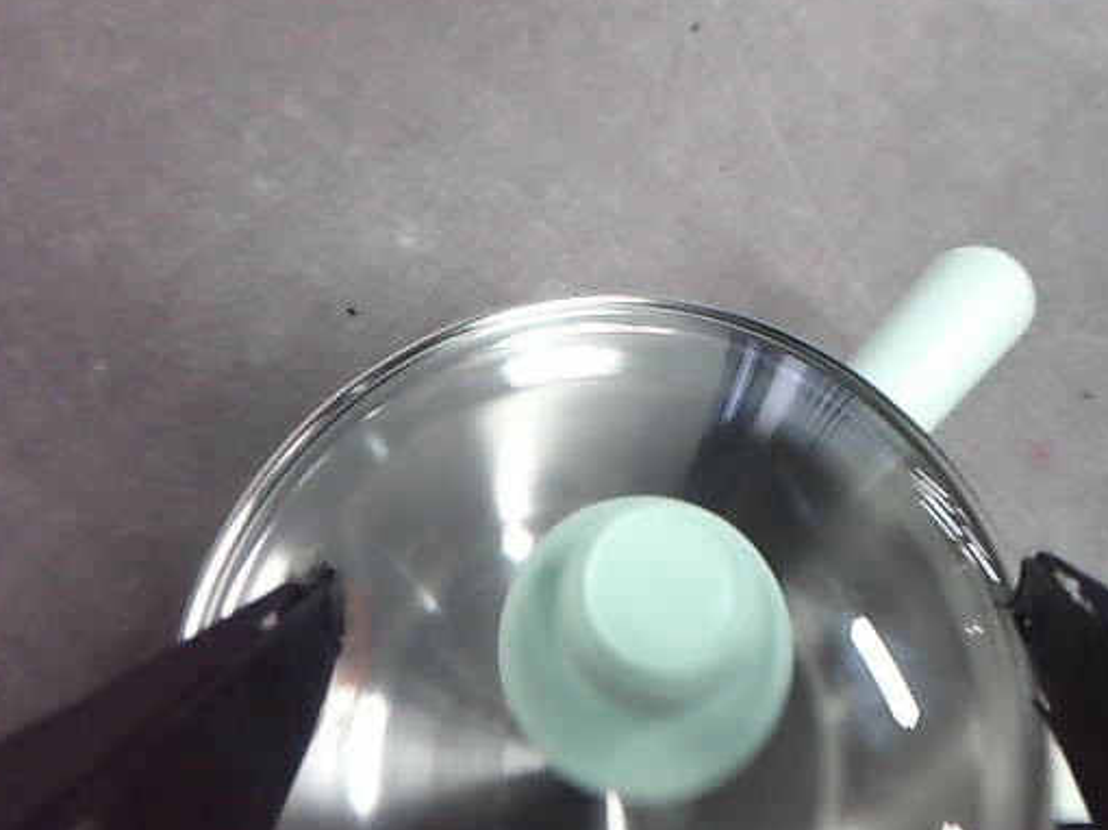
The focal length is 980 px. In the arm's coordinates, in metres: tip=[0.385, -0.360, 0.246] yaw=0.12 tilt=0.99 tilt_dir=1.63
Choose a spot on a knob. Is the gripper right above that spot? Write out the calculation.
Knob: pixel (648, 642)
Going straight down, the gripper lands at: (674, 668)
Error right in the image ≈ -0.004 m
Error up in the image ≈ 0.003 m
Image right, in the arm's axes = (cos(yaw), sin(yaw)) = (cos(0.12), sin(0.12)) = (0.993, 0.120)
Image up, in the arm's axes = (-sin(yaw), cos(yaw)) = (-0.120, 0.993)
Move = error right * image right + error up * image up = -0.004 * (0.993, 0.120) + 0.003 * (-0.120, 0.993) = (-0.004, 0.002) m
Target = tip + move = (0.385, -0.360) + (-0.004, 0.002) = (0.381, -0.358) m
Length of the move = sqrt((-0.004)^2 + 0.002^2) = 0.004 m
Lined up (within 0.02 m)? 0.004 < 0.02, so yes
